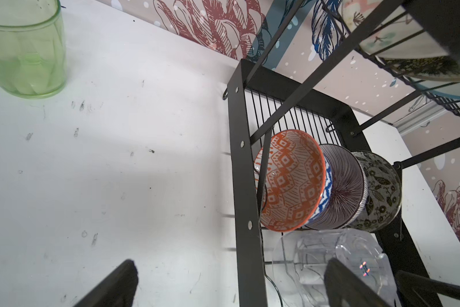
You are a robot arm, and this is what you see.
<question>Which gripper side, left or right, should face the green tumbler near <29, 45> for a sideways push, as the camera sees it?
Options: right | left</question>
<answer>left</answer>
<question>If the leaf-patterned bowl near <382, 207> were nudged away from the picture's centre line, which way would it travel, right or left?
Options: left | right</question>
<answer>right</answer>
